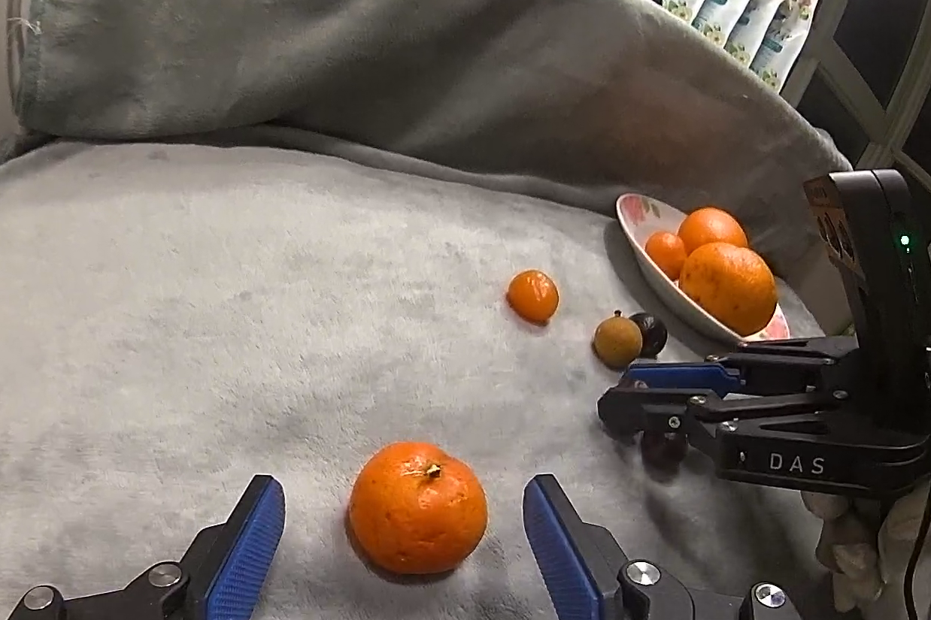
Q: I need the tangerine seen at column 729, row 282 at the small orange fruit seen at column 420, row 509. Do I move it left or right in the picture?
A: left
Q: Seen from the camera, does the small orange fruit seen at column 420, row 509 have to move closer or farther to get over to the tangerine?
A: farther
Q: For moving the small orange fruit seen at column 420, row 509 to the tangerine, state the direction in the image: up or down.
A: up
